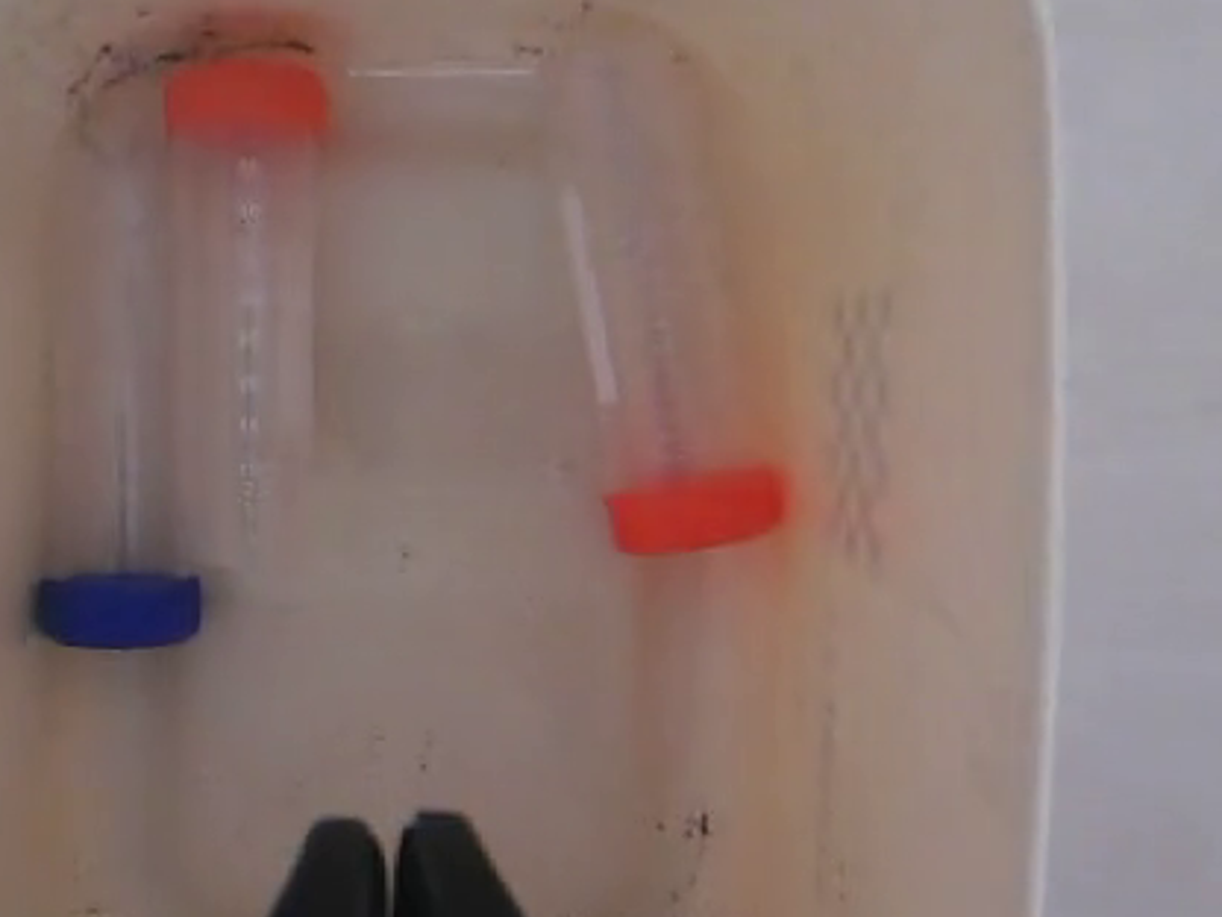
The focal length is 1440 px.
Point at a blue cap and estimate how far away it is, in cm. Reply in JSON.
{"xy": [118, 612], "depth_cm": 30.9}
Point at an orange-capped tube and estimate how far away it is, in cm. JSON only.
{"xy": [242, 104], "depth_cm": 30.8}
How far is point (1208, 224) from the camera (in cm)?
30.9
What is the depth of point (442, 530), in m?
0.328
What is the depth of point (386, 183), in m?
0.324
